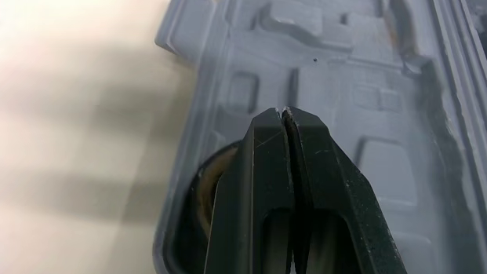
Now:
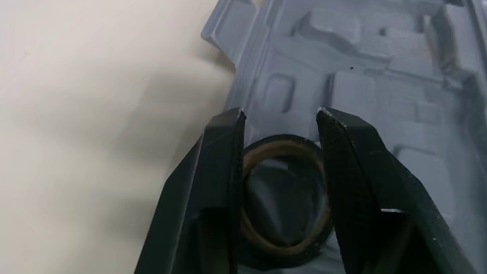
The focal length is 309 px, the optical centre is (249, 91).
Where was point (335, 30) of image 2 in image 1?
[296, 21]
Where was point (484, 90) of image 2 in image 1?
[440, 75]
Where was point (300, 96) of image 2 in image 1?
[265, 94]
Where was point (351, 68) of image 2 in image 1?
[315, 61]
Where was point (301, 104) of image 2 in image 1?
[266, 103]
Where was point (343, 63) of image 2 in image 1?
[306, 55]
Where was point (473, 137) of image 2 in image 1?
[431, 122]
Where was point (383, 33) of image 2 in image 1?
[344, 21]
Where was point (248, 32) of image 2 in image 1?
[207, 31]
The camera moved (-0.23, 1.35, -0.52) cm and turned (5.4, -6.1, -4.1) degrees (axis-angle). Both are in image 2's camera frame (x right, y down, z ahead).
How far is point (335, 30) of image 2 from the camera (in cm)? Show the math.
Same point in image 1: (296, 21)
Lens distortion: small
With the camera's turn undone = (296, 21) rotated by (-5.4, 6.1, 4.1) degrees = (333, 55)
Shift in y = 55 - 30 = 25 px
Pixels from centre = 55 - 91 = -36 px
Depth = (focal length * move down - pixels from centre * move ahead) / shift = (309 * 1.35 - (-36) * (-0.52)) / 25 = (417.15 - 18.72) / 25 = 398.43 / 25 = 15.9 cm
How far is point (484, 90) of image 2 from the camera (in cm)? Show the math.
Same point in image 1: (440, 75)
Lens distortion: small
With the camera's turn undone = (440, 75) rotated by (-5.4, 6.1, 4.1) degrees = (489, 120)
Shift in y = 120 - 90 = 30 px
Pixels from centre = 120 - 91 = 29 px
Depth = (focal length * move down - pixels from centre * move ahead) / shift = (309 * 1.35 - 29 * (-0.52)) / 30 = (417.15 - (-15.08)) / 30 = 432.23 / 30 = 14.4 cm
